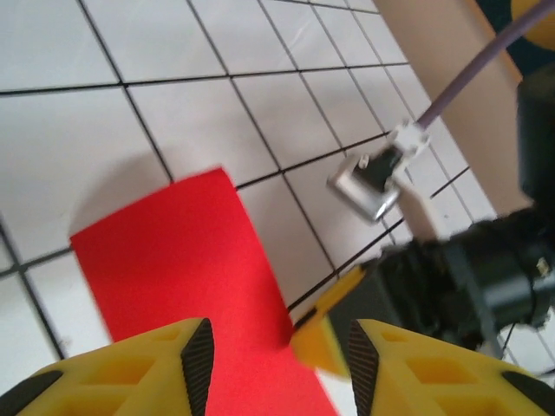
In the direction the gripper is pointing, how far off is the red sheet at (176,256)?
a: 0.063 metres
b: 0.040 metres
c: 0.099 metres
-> c
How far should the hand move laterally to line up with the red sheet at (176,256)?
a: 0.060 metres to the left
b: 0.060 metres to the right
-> a
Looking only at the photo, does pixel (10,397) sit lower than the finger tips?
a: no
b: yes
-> b
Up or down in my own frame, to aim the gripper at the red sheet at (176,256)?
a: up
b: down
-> b
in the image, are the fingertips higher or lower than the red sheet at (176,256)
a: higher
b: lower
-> b
